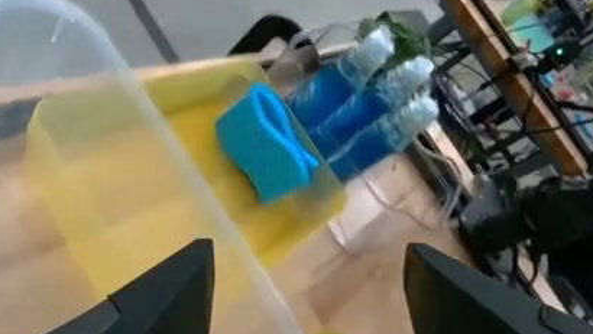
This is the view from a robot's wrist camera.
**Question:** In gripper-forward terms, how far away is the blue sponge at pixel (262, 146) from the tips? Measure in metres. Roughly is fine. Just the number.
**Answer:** 0.37

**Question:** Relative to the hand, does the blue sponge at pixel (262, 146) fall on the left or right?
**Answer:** left

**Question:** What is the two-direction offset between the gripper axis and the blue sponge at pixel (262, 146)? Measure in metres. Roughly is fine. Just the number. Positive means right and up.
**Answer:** (-0.03, -0.07)

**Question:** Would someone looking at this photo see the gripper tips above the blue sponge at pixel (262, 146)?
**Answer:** no

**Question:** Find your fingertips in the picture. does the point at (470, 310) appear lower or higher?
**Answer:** lower

